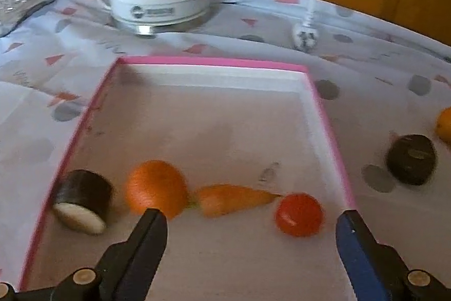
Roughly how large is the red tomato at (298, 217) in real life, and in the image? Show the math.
True size ≈ 2.7 cm
Edge pixels: (298, 193), (298, 236)
Size in pixels = 236 - 193 = 43 px
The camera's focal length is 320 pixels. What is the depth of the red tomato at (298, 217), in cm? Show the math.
Distance from the camera = focal length · true size / size in pixels = 320 · 2.7 / 43 = 20.1 cm
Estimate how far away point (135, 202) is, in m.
0.173
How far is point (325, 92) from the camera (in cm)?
32.5
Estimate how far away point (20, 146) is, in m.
0.225
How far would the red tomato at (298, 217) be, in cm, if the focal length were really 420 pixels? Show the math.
Distance from the camera = focal length · true size / size in pixels = 420 · 2.7 / 43 = 26.4 cm
